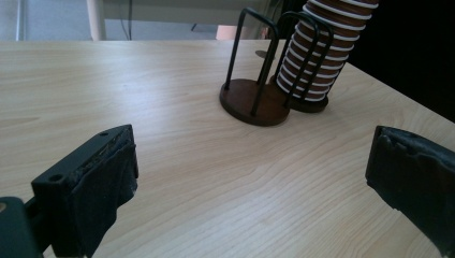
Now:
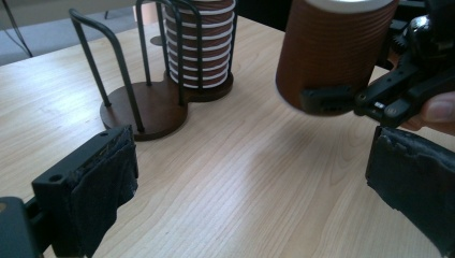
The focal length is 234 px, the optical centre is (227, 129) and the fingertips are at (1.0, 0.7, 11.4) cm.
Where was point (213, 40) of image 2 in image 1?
[331, 61]
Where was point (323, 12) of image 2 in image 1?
out of view
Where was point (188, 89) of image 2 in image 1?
[290, 97]
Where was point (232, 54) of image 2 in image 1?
[335, 79]
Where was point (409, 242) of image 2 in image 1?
out of view
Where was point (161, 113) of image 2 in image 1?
[269, 107]
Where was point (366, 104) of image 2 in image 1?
out of view
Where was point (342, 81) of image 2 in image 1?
out of view
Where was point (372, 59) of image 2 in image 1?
out of view
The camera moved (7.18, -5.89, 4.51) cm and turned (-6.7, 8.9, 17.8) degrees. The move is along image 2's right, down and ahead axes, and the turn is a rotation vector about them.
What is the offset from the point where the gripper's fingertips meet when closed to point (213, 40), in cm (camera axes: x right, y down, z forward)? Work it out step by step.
Same point in image 1: (331, 61)
Lens distortion: small
Without the rotation = (331, 61) rotated by (6.7, -8.9, -17.8) degrees = (265, 11)
Shift in x = 265 - 213 = 52 px
Pixels from centre = 265 - 227 = 38 px
Depth = (focal length * move right - pixels from centre * move ahead) / shift = (234 * 7.18 - 38 * 4.51) / 52 = (1680.12 - 171.38) / 52 = 1508.74 / 52 = 29.0 cm
Right of the camera = (x - centre x) * depth / focal length = (213 - 227) * 29.0 / 234 = -1.7 cm
Down from the camera = (y - centre y) * depth / focal length = (40 - 129) * 29.0 / 234 = -11.0 cm
Offset = (right, down, depth) - fingertips = (-1.7, -11.0, 29.0) - (1.0, 0.7, 11.4) = (-2.7, -11.7, 17.6) cm
Between the fingers? no
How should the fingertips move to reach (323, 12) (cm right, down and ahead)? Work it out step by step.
Same point in image 1: out of view, so can't triangulate
Estimated depth ~ 16.4 cm
Right of the camera = (x - centre x) * depth / focal length = (323 - 227) * 16.4 / 234 = 6.7 cm
Down from the camera = (y - centre y) * depth / focal length = (12 - 129) * 16.4 / 234 = -8.2 cm
Offset = (right, down, depth) - fingertips = (6.7, -8.2, 16.4) - (1.0, 0.7, 11.4) = (5.7, -8.9, 5.0) cm
Between the fingers? no
